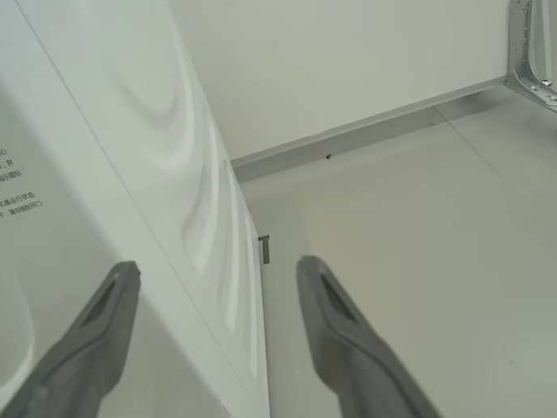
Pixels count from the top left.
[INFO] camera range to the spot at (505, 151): 767 millimeters.
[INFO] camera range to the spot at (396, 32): 738 millimeters.
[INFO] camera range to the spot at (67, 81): 215 millimeters.
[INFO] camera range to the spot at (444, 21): 744 millimeters.
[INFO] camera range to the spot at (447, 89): 819 millimeters.
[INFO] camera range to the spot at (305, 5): 684 millimeters.
